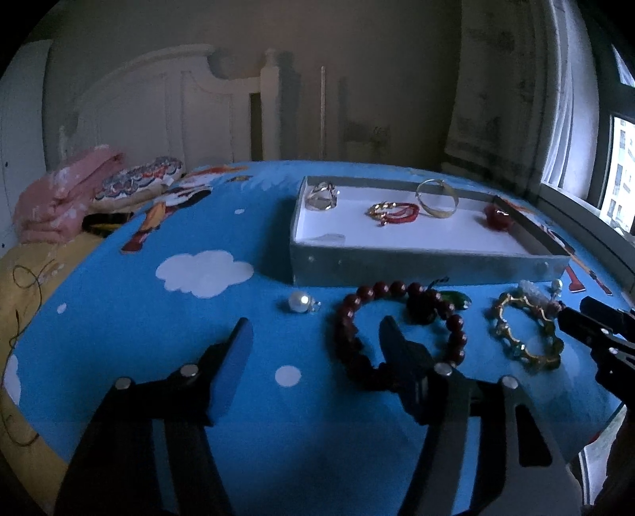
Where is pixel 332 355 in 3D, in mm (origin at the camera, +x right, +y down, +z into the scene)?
(8, 50, 122)

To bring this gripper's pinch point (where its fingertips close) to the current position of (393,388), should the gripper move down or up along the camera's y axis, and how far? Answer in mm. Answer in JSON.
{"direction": "down", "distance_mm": 26}

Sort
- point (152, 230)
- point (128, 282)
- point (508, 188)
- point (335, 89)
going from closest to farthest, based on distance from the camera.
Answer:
point (128, 282) < point (152, 230) < point (508, 188) < point (335, 89)

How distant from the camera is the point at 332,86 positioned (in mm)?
789

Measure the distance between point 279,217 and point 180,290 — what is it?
139 mm

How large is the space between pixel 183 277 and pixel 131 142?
119.3 centimetres

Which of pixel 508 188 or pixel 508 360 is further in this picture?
pixel 508 188

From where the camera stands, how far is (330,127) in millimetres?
882

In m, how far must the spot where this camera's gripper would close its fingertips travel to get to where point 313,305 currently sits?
0.018

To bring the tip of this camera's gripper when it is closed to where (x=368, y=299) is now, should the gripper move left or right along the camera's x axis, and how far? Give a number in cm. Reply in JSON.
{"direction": "right", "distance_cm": 3.3}

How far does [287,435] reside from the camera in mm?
85

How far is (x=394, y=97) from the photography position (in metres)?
0.797

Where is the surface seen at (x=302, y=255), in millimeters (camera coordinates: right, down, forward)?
(-9, -4, 154)

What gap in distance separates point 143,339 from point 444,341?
18.5 centimetres

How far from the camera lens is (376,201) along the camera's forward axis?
301 mm

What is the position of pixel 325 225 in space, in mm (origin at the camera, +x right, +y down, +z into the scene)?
(8, -36, 244)

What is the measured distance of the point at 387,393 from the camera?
4.05 inches

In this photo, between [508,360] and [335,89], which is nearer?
[508,360]

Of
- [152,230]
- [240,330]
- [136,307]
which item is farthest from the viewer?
[152,230]

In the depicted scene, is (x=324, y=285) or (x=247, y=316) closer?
(x=247, y=316)

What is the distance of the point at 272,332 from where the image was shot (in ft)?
0.443

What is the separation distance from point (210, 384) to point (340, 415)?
0.199 feet

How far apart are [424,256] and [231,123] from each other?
3.226 feet

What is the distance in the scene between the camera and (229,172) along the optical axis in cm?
41.7

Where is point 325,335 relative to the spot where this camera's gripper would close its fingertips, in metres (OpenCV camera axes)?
(0.005, 0.007, 0.003)

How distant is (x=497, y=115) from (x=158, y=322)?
93.6 centimetres

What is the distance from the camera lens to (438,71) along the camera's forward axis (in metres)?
0.697
